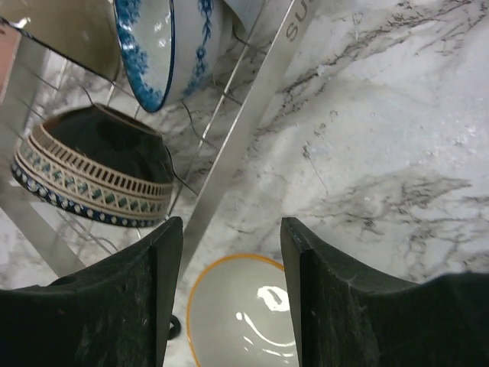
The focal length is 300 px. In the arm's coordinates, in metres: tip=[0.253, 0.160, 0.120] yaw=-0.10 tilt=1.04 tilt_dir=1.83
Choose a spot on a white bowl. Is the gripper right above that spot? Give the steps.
White bowl: at (238, 310)
Going straight down, the gripper lands at: (303, 213)
Error right in the image ≈ -0.061 m
Error up in the image ≈ -0.085 m
Image right, in the arm's axes = (cos(yaw), sin(yaw)) = (cos(-0.10), sin(-0.10)) = (0.995, -0.100)
Image up, in the arm's axes = (-sin(yaw), cos(yaw)) = (0.100, 0.995)
Move = error right × image right + error up × image up = -0.061 × (0.995, -0.100) + (-0.085) × (0.100, 0.995) = (-0.069, -0.078) m
Target = tip + move = (0.253, 0.160) + (-0.069, -0.078) = (0.184, 0.082) m
Distance to move = √((-0.069)² + (-0.078)²) = 0.104 m
Lined up (within 0.02 m)? 0.104 ≥ 0.02, so no
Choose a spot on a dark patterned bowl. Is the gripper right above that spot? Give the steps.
Dark patterned bowl: at (92, 160)
Going straight down, the gripper lands at: (303, 213)
Error right in the image ≈ -0.090 m
Error up in the image ≈ 0.035 m
Image right, in the arm's axes = (cos(yaw), sin(yaw)) = (cos(-0.10), sin(-0.10)) = (0.995, -0.100)
Image up, in the arm's axes = (-sin(yaw), cos(yaw)) = (0.100, 0.995)
Move = error right × image right + error up × image up = -0.090 × (0.995, -0.100) + 0.035 × (0.100, 0.995) = (-0.086, 0.044) m
Target = tip + move = (0.253, 0.160) + (-0.086, 0.044) = (0.167, 0.204) m
Distance to move = √((-0.086)² + 0.044²) = 0.097 m
Lined up (within 0.02 m)? 0.097 ≥ 0.02, so no
